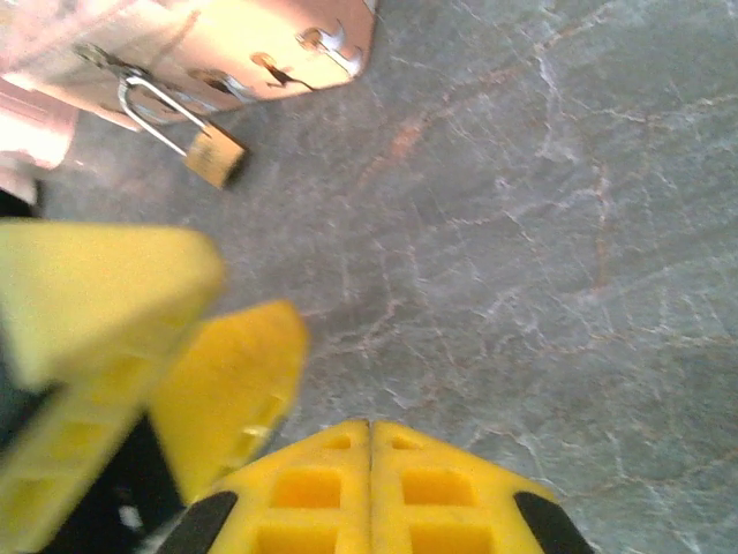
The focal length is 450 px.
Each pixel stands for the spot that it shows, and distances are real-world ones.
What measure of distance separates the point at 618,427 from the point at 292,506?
4.13 inches

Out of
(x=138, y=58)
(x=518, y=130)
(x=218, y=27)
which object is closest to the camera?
(x=518, y=130)

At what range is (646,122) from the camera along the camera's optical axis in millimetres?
142

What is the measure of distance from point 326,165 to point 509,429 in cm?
14.5

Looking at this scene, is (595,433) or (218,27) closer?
(595,433)

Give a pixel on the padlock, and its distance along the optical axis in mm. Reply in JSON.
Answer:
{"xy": [213, 154], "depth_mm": 252}

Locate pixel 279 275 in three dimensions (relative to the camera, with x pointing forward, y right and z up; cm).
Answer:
(22.9, -4.8, -0.1)

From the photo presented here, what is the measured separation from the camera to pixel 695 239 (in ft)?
0.425

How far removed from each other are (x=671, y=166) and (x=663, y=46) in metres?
0.041

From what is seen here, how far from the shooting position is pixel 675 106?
13.8 cm

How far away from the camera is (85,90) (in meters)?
0.285

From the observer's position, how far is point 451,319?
170 millimetres

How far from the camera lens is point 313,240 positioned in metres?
0.219

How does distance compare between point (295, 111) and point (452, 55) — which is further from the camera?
point (295, 111)

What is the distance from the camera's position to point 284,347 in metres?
0.136

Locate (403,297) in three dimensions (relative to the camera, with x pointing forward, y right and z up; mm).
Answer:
(184, 12, -10)

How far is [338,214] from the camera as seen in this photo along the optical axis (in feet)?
0.698

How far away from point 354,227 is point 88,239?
0.131 m
